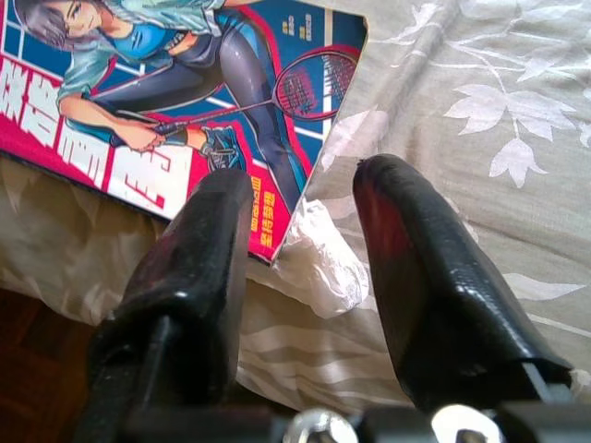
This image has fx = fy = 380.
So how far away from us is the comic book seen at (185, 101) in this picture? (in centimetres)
around 19.9cm
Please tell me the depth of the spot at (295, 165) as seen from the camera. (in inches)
around 7.6in
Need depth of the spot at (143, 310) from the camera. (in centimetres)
around 6.4cm
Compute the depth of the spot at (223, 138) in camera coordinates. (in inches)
around 7.7in
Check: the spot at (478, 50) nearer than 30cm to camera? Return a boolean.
true
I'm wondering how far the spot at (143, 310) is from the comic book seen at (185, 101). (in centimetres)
around 16.0cm
